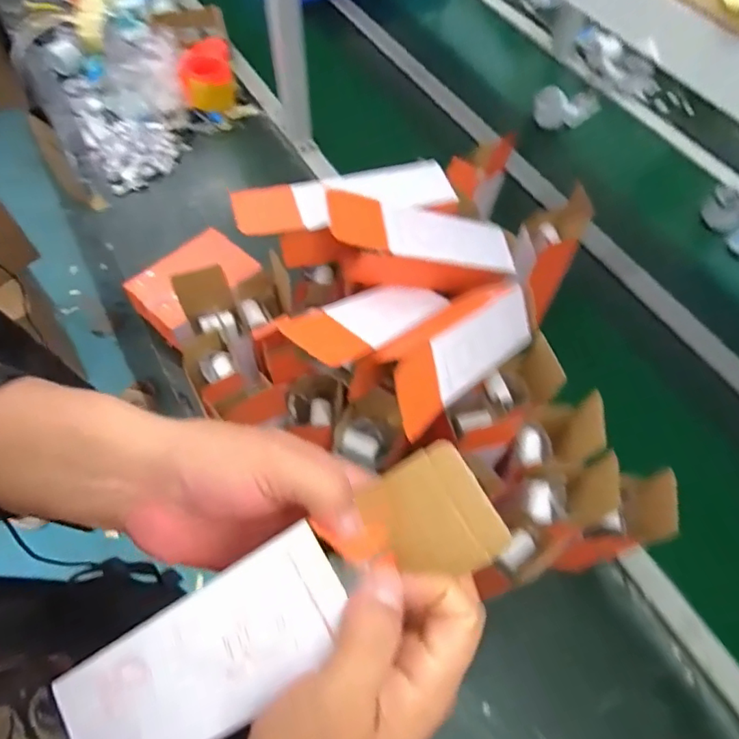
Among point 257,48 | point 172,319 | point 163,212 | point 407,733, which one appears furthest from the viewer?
point 257,48

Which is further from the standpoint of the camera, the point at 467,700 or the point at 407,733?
the point at 467,700

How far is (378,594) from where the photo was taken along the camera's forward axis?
0.229 meters

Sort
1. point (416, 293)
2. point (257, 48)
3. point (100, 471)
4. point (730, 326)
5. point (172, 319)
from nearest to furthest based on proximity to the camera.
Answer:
point (100, 471)
point (416, 293)
point (172, 319)
point (730, 326)
point (257, 48)

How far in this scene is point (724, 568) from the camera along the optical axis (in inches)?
41.45

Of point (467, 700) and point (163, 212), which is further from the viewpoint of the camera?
point (163, 212)

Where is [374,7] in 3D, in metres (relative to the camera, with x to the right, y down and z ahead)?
(0.013, -0.926, 1.362)

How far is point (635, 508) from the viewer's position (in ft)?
1.728

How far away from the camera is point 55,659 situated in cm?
28.5

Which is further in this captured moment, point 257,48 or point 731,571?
point 257,48

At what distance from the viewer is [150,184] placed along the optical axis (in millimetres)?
1041

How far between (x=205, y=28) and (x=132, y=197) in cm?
50.1

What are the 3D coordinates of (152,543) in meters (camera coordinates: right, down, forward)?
(-0.108, 0.087, 0.266)

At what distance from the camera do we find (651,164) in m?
1.118

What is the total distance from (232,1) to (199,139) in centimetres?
65.1

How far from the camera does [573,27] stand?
1.193m

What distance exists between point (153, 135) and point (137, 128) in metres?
0.037

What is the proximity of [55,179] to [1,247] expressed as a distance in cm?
78.9

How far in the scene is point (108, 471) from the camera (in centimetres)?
25.4

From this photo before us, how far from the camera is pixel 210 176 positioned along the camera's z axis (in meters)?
1.083

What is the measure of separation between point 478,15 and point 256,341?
4.303 feet

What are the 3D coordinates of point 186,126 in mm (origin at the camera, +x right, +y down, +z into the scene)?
(-380, -503, 1106)

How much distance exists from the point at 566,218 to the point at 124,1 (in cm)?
125.9
